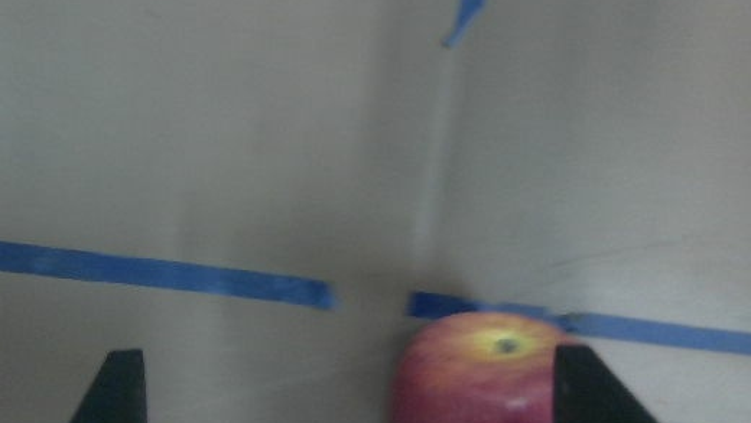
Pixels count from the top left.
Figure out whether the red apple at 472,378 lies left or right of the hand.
Right

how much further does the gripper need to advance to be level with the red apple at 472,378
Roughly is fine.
About 6 centimeters

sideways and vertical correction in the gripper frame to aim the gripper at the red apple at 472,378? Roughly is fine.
Right 5 centimeters / down 3 centimeters

